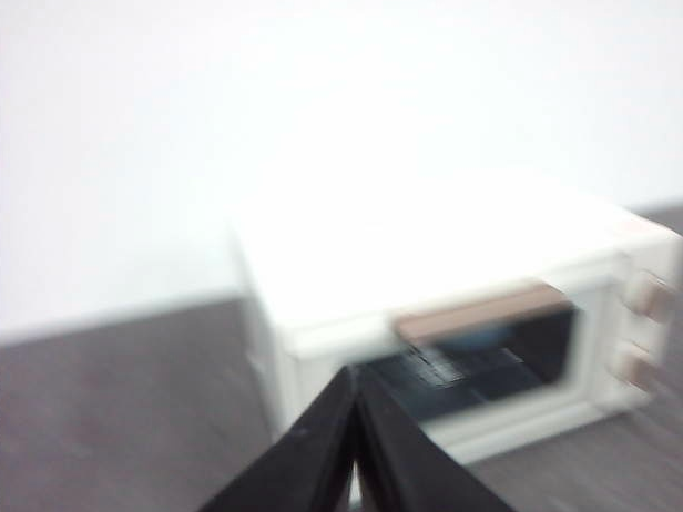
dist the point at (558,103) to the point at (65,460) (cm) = 82.0
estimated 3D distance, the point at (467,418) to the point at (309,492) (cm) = 41.3
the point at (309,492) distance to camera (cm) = 7.3
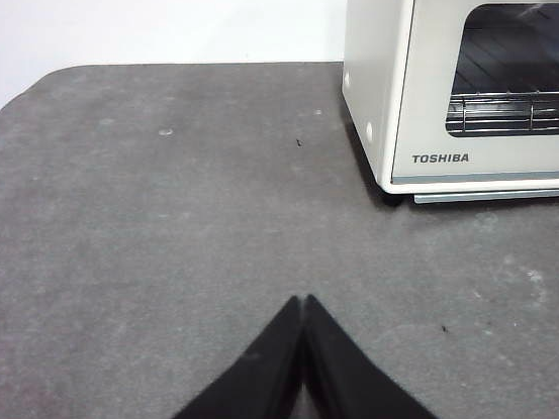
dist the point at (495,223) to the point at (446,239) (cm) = 4.8
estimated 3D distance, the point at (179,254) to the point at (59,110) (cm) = 33.1
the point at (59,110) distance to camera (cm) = 55.9
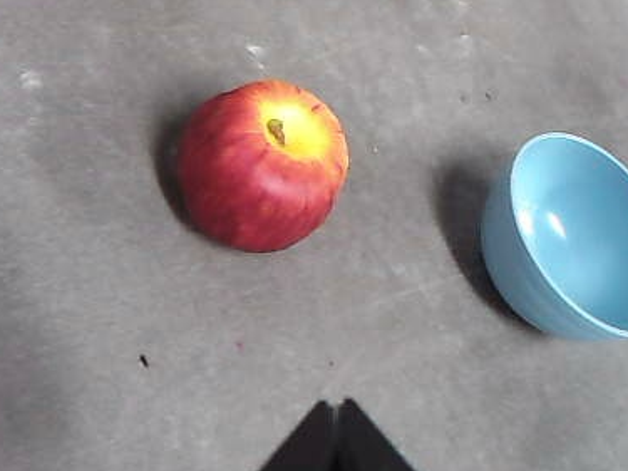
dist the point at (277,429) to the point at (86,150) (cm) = 15.2
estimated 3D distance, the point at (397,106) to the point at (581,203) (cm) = 12.9
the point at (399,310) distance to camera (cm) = 39.5
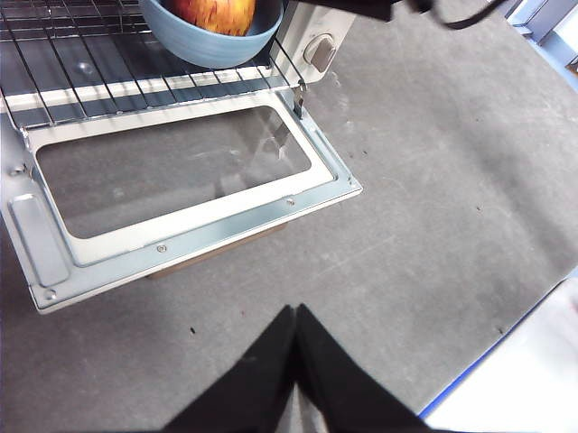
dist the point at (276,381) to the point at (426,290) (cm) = 38.4
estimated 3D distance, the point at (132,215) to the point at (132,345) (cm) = 11.3
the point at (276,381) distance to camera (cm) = 8.7
